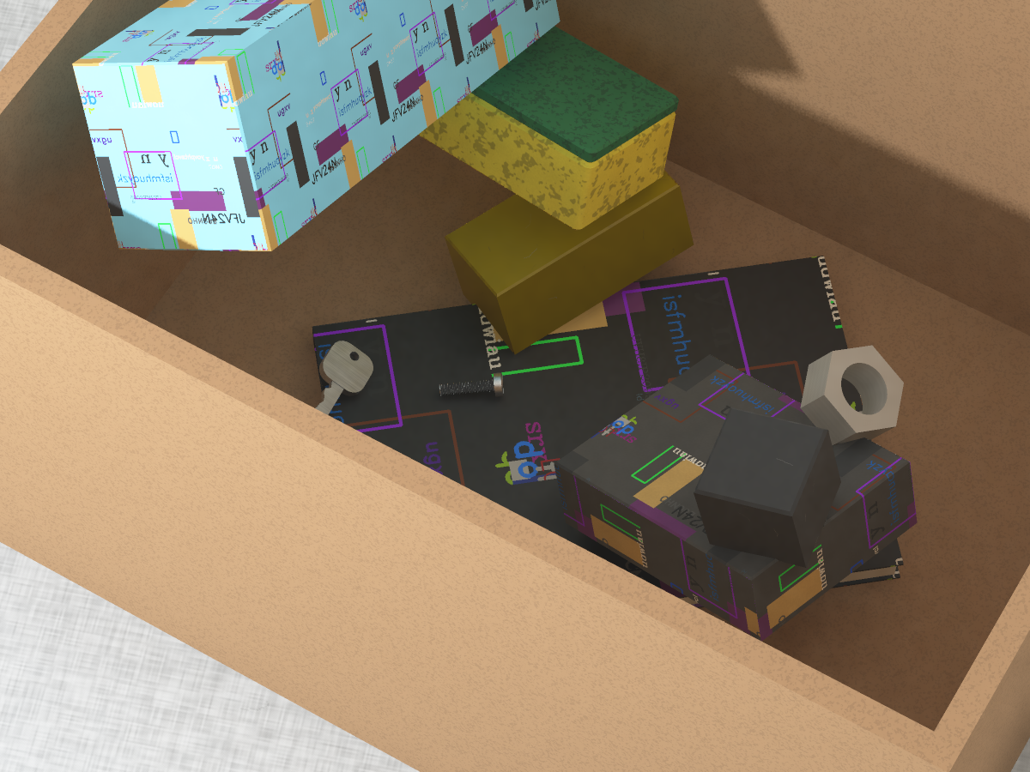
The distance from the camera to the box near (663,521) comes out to 125 centimeters.
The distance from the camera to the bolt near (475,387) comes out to 134 centimeters.
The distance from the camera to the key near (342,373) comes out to 134 centimeters.
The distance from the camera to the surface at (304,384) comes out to 136 centimeters.
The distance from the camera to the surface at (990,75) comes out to 126 centimeters.
